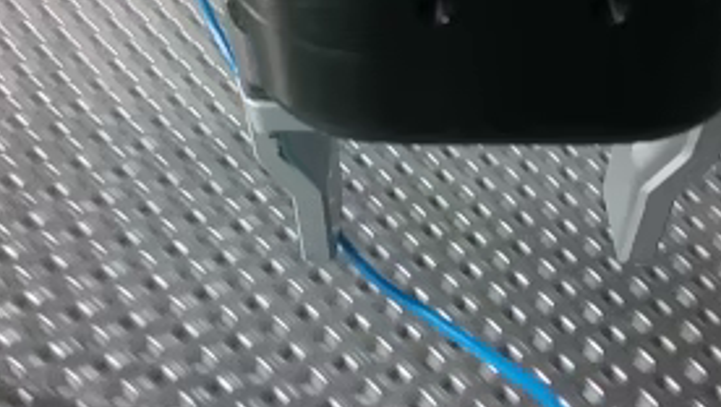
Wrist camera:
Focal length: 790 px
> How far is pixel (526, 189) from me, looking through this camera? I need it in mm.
379 millimeters
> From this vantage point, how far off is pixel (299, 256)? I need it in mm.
333 millimeters
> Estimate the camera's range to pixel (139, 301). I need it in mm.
308 millimeters
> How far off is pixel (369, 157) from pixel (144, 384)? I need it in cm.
15.6 centimeters
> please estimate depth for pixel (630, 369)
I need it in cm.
30.0 centimeters
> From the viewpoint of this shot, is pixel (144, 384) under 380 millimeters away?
yes
